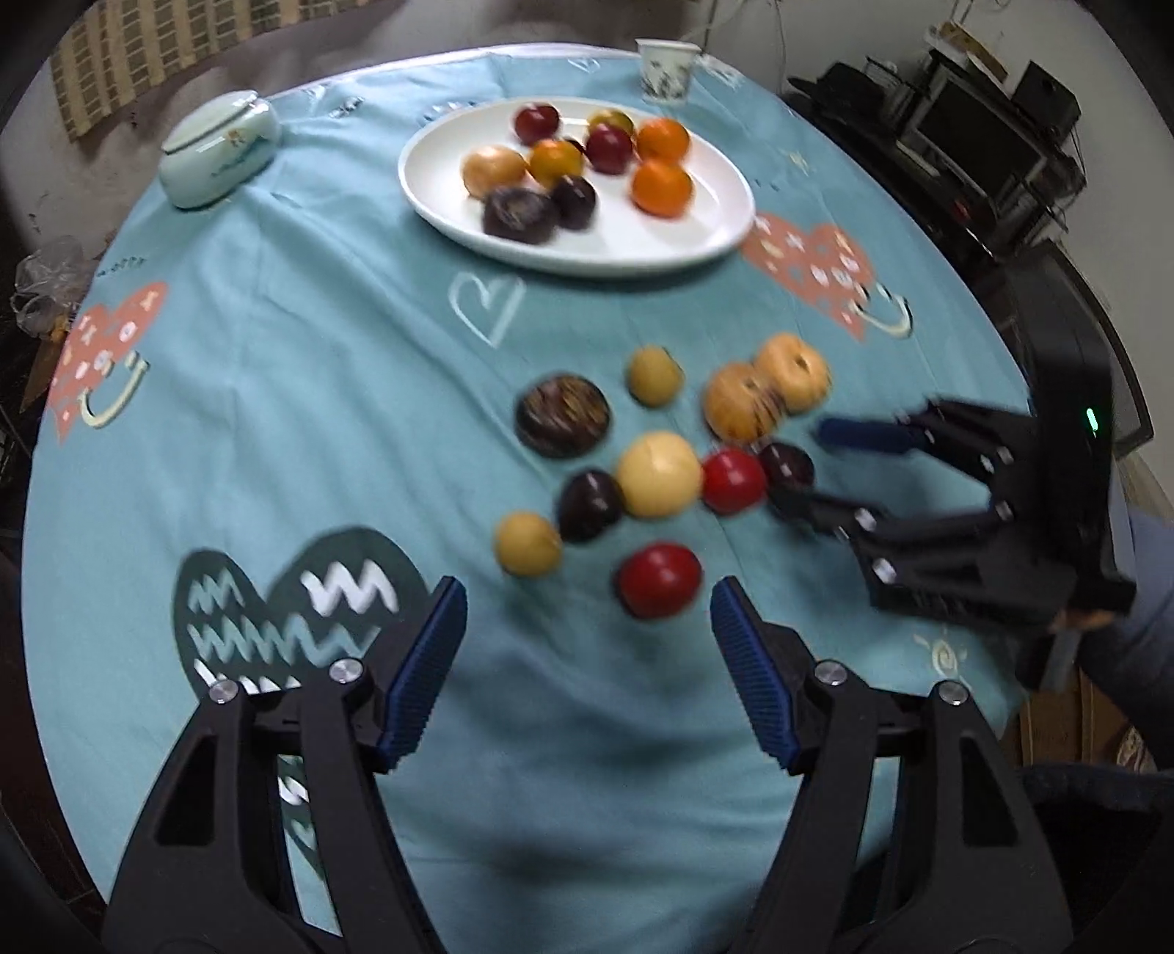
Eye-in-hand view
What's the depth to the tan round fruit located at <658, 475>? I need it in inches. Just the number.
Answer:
7.0
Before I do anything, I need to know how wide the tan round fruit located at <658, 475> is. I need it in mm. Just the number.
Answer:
35
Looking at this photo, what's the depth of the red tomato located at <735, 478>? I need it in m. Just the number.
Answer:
0.190
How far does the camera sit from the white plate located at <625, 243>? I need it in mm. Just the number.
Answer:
265
